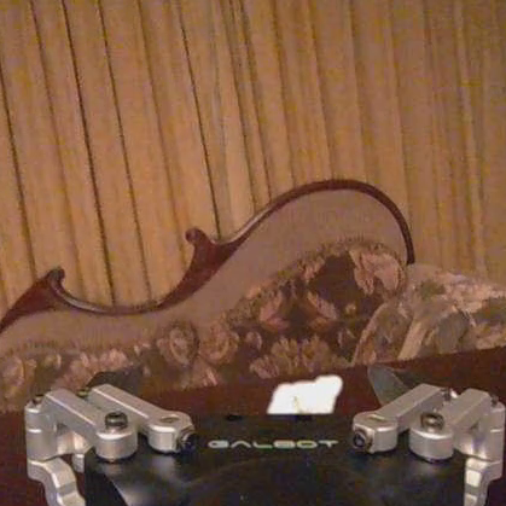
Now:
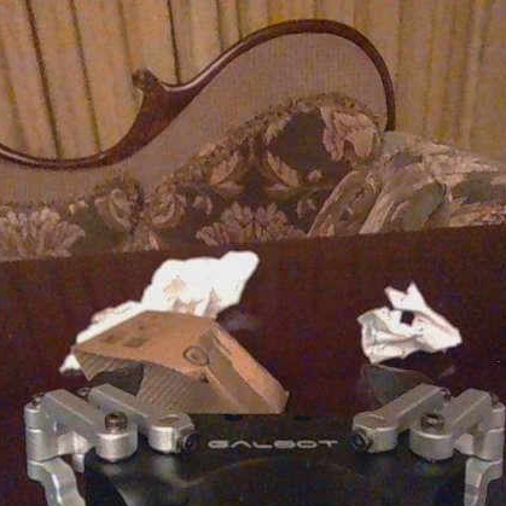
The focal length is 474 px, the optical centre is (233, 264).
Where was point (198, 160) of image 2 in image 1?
[247, 301]
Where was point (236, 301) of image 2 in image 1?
[331, 411]
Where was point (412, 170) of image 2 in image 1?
[437, 300]
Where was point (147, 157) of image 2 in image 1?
[199, 300]
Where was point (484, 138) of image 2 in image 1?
[498, 262]
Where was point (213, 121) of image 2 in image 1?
[255, 266]
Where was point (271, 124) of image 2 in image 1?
[308, 267]
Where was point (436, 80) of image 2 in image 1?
[445, 215]
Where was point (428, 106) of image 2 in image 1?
[441, 238]
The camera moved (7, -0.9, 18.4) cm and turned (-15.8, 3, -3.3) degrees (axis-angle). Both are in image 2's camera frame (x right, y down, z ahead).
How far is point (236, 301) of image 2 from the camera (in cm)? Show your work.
Same point in image 1: (331, 411)
Lens distortion: small
Without the rotation = (331, 411) rotated by (15.8, -3, 3.3) degrees = (297, 280)
Parallax in x = 297 − 236 = 61 px
Pixels from centre = 297 − 233 = 64 px
Depth = (focal length × move right − pixels from centre × move ahead) ÷ parallax = (474 × 7 − 64 × 18.4) ÷ 61 = (3318 − 1177.6) ÷ 61 = 2140.4 ÷ 61 = 35.1 cm
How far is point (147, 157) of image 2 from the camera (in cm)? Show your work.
Same point in image 1: (199, 300)
Lens distortion: small
Without the rotation = (199, 300) rotated by (15.8, -3, 3.3) degrees = (175, 165)
Parallax in x = 175 − 147 = 28 px
Pixels from centre = 175 − 233 = -58 px
Depth = (focal length × move right − pixels from centre × move ahead) ÷ parallax = (474 × 7 − (-58) × 18.4) ÷ 28 = (3318 − (-1067.2)) ÷ 28 = 4385.2 ÷ 28 = 156.6 cm
